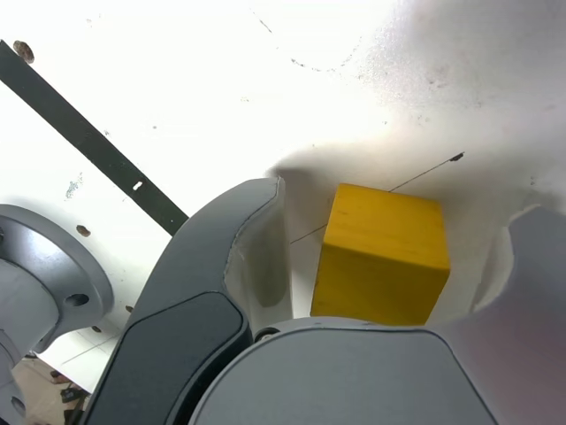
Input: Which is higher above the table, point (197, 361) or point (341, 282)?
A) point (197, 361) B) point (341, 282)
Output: A)
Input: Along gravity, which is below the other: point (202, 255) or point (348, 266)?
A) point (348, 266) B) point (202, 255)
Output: A)
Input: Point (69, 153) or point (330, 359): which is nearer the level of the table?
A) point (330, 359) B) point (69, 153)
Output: B)
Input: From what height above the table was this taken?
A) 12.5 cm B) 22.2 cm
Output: A)
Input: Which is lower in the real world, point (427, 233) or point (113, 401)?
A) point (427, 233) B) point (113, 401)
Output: A)
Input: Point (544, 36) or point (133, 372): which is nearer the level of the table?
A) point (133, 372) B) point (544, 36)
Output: B)
